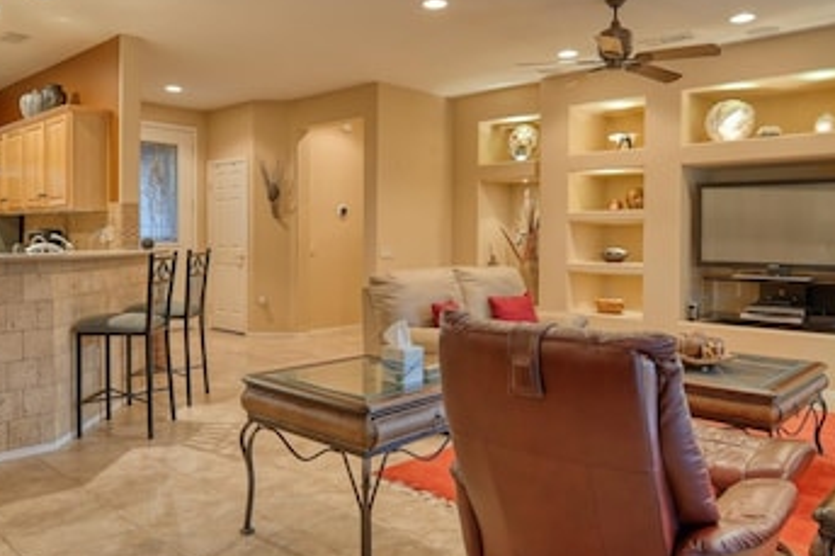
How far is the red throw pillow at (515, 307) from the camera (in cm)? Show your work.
Edges: (489, 311), (535, 308)
Physical span ≈ 31.9 cm
Apparent span = √((535 - 489)² + (311 - 308)²) = 46 px
Focal length ≈ 690 px
Depth = focal length · physical span / apparent span = 690 · 31.9 / 46 = 478.5 cm
